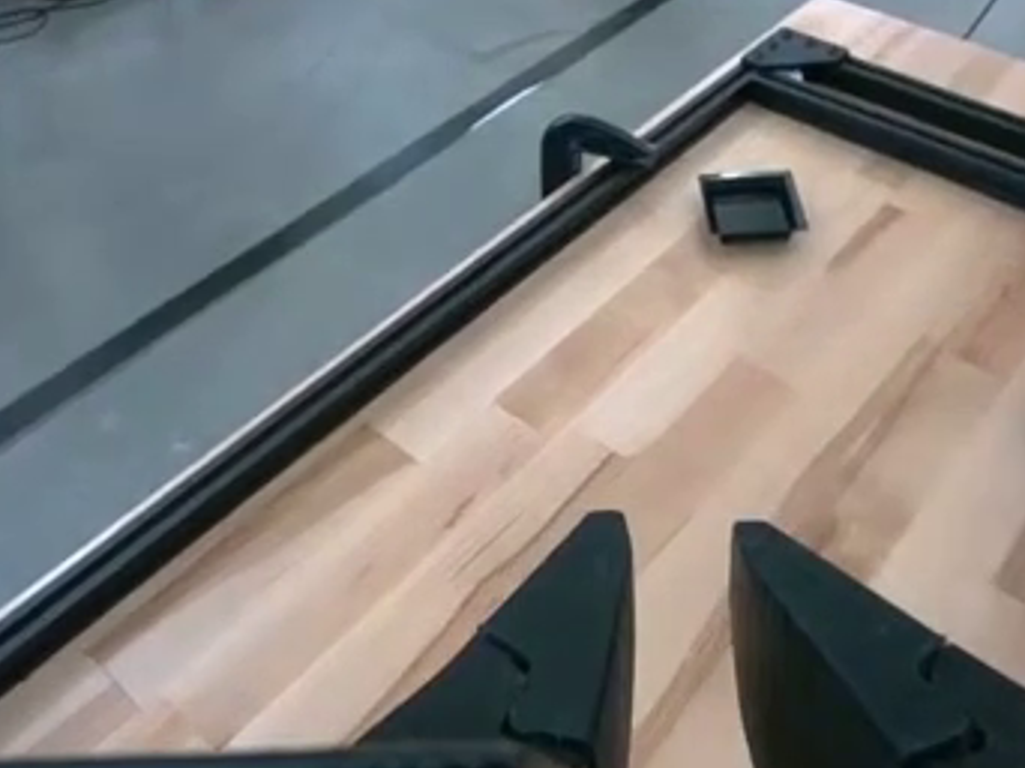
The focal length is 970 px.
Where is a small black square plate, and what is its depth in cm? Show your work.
Location: (756, 214)
Edge pixels: (705, 207), (801, 207)
Span in the image = 801 - 705 = 96 px
Physical span ~ 6.2 cm
Distance from the camera = focal length * physical span / span in the image = 970 * 6.2 / 96 = 62.6 cm
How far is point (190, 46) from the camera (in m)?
2.552
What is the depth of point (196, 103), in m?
2.364
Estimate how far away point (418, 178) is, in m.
2.138
